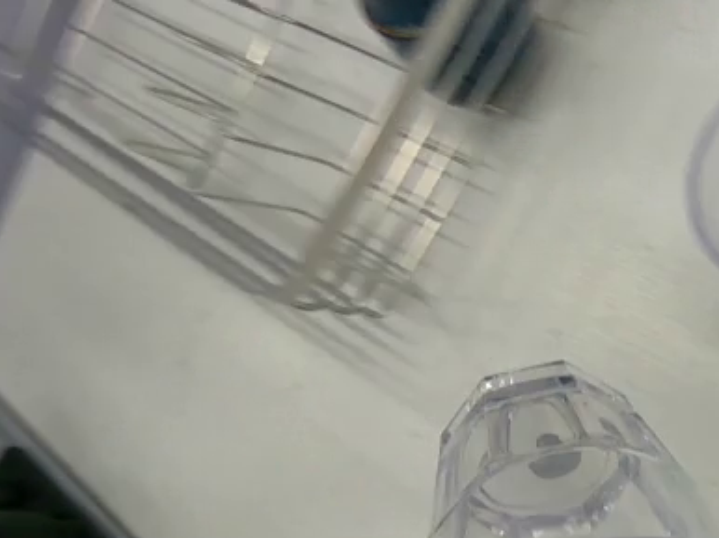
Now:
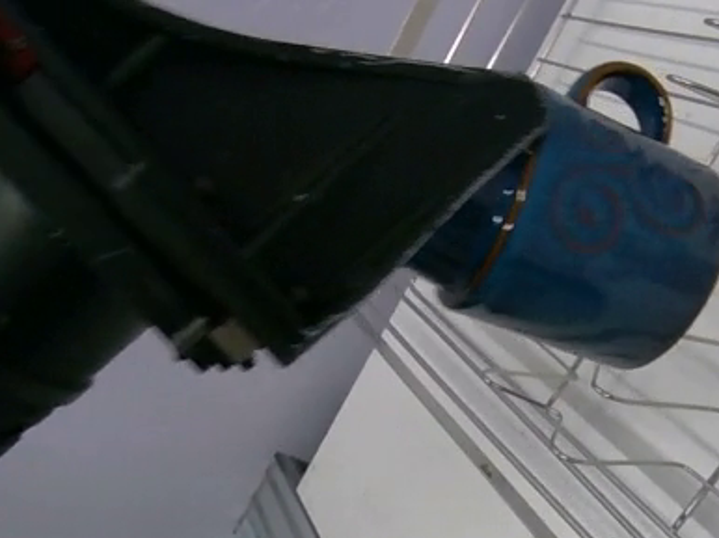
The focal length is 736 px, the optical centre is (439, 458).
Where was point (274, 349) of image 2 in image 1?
moved
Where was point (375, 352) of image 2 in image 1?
[15, 184]
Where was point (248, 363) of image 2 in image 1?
out of view
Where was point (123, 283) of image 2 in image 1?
moved
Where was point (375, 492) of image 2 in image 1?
[39, 320]
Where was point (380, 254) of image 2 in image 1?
moved
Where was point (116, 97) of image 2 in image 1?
out of view
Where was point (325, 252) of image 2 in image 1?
out of view
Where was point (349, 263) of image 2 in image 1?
moved
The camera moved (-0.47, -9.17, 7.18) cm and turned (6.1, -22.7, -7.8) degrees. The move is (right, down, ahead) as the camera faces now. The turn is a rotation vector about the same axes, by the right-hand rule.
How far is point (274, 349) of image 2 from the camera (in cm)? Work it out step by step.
In image 1: it moved, so can't triangulate
Depth ≈ 15.6 cm
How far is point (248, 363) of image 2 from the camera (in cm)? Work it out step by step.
In image 1: out of view, so can't triangulate
Depth ≈ 16.9 cm
